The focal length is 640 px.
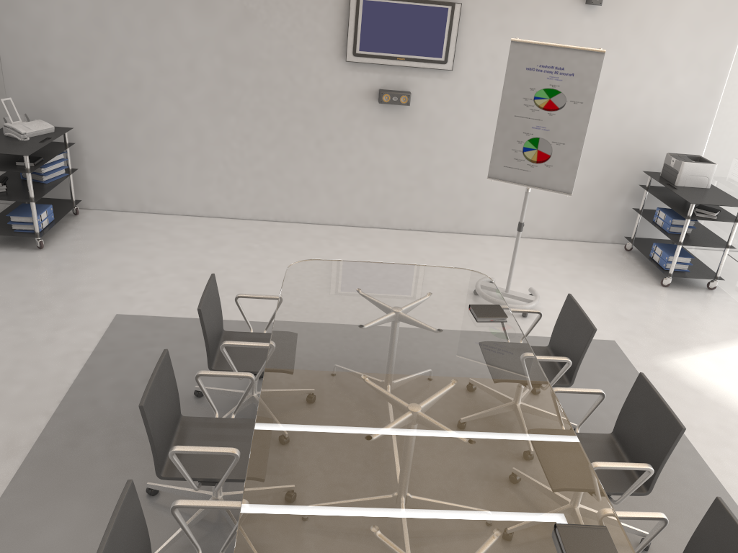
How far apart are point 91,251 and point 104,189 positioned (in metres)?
1.07

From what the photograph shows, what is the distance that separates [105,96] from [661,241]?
228 inches

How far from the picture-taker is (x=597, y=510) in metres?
2.36

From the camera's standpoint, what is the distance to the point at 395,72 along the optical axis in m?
6.07

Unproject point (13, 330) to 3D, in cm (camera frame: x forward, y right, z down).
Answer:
(440, -245, 37)

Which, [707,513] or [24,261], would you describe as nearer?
[707,513]

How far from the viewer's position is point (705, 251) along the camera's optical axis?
21.0ft

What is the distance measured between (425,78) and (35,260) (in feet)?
12.6

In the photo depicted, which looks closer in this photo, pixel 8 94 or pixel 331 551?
pixel 331 551

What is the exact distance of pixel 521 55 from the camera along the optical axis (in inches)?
183

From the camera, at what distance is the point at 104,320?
4.62 metres

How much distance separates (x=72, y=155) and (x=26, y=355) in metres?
2.81

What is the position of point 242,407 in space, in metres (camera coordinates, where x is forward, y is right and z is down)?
(3.71, -0.74, 0.76)

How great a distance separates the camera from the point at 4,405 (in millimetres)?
3690

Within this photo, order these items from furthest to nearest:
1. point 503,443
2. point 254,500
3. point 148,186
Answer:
point 148,186 > point 503,443 > point 254,500

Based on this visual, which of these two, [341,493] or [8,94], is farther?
[8,94]

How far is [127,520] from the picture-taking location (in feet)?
6.95

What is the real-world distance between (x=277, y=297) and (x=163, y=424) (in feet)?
3.92

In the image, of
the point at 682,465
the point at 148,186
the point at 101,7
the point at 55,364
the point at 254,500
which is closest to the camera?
the point at 254,500

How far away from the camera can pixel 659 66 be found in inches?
243

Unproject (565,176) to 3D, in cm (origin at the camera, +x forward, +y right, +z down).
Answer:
(483, 149, -75)

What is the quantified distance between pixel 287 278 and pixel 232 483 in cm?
122

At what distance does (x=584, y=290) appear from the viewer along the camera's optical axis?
5800mm
